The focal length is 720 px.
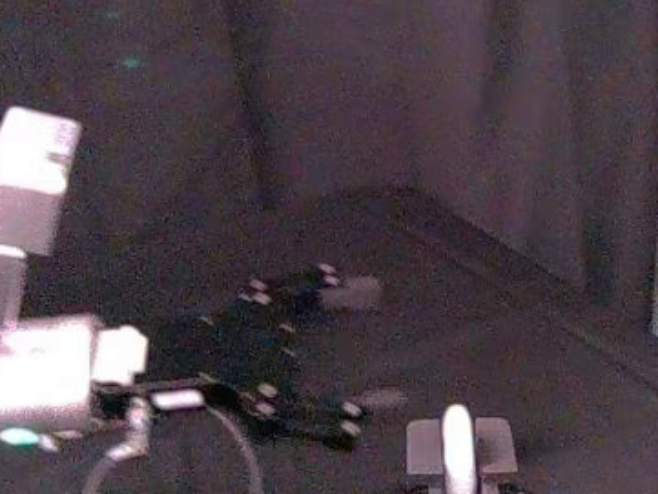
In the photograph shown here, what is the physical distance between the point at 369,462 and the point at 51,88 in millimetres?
497

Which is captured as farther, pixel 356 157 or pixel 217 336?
pixel 356 157

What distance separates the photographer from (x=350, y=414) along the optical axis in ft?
1.193

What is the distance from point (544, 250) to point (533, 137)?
15.7 cm

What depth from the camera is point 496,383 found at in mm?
522

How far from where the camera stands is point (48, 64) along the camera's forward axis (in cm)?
72.4

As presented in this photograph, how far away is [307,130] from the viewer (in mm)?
848

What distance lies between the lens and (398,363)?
561mm

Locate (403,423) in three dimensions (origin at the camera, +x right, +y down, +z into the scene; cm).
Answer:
(5.2, 11.9, 49.9)

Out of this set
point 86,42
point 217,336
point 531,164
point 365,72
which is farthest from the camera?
point 531,164

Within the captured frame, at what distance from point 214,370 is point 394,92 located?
0.541 metres

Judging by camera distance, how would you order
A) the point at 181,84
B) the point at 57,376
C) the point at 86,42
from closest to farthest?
the point at 57,376
the point at 86,42
the point at 181,84

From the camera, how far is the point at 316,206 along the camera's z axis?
0.861 meters

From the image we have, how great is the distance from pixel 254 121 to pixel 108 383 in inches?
19.58

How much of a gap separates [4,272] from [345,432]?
0.170 m

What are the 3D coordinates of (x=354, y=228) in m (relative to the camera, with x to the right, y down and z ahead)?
(0.029, -0.021, 0.794)

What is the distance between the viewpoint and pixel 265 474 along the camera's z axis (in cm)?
47.8

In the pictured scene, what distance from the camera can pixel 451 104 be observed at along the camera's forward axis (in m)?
0.853

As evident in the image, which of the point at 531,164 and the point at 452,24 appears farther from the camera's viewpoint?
the point at 531,164

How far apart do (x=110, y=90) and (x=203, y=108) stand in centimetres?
9.7

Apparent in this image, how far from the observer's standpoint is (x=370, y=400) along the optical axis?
371 millimetres

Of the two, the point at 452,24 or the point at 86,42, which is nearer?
the point at 86,42

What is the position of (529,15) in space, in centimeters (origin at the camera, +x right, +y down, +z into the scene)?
(23.4, -27.1, 80.0)
